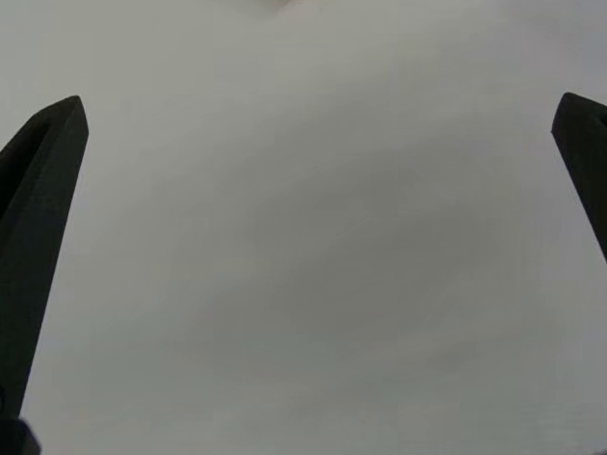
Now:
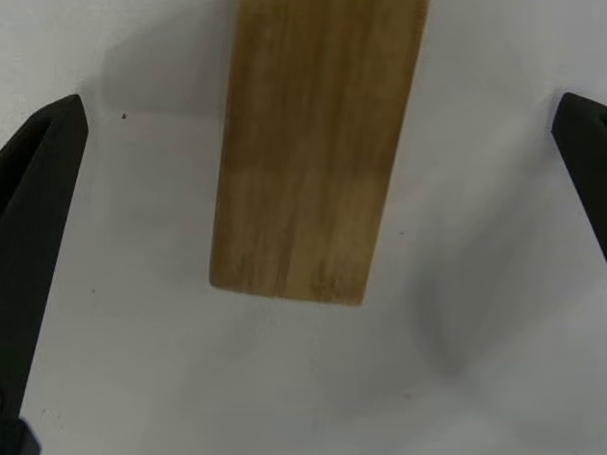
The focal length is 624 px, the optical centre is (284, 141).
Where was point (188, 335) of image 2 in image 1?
[187, 43]
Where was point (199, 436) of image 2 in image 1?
[170, 121]
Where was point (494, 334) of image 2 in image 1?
[361, 91]
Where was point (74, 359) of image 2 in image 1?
[117, 42]
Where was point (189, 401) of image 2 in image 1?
[172, 92]
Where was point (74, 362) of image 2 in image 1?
[116, 45]
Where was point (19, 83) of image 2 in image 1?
out of view
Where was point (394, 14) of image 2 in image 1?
out of view
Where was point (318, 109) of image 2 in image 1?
out of view
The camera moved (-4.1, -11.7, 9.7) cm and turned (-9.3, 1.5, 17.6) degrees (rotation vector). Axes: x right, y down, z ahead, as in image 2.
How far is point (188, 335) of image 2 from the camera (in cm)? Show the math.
Match in image 1: (187, 43)
Lens distortion: small
Without the rotation = (187, 43) rotated by (9.3, -1.5, -17.6) degrees = (125, -25)
Shift in y = -25 - 335 = -360 px
Pixels from centre = -25 - 141 = -166 px
Depth = (focal length * move down - pixels from centre * move ahead) / shift = (624 * (-11.7) - (-166) * 9.7) / (-360) = (-7300.8 - (-1610.2)) / (-360) = -5690.6 / (-360) = 15.8 cm
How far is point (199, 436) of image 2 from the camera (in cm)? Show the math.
Match in image 1: (170, 121)
Lens distortion: small
Without the rotation = (170, 121) rotated by (9.3, -1.5, -17.6) degrees = (135, 58)
Shift in y = 58 - 436 = -378 px
Pixels from centre = 58 - 141 = -83 px
Depth = (focal length * move down - pixels from centre * move ahead) / shift = (624 * (-11.7) - (-83) * 9.7) / (-378) = (-7300.8 - (-805.1)) / (-378) = -6495.7 / (-378) = 17.2 cm
